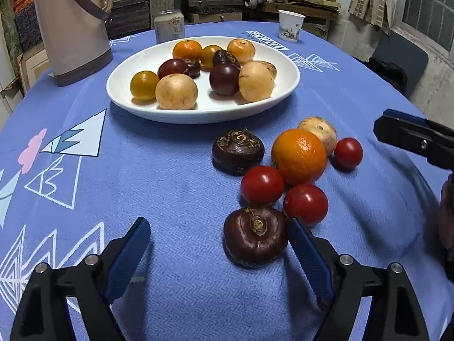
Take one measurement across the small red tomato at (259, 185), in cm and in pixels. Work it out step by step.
Real span ≈ 3.0 cm
Edges: (240, 185), (284, 185)
Span in the image = 284 − 240 = 44 px
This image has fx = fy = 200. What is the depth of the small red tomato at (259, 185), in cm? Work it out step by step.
Distance from the camera = focal length × real span / span in the image = 200 × 3.0 / 44 = 13.6 cm
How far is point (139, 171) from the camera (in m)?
0.17
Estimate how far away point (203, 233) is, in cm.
13.2
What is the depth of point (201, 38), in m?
0.32
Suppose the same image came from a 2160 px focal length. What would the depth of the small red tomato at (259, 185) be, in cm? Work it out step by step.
Distance from the camera = focal length × real span / span in the image = 2160 × 3.0 / 44 = 147.3 cm
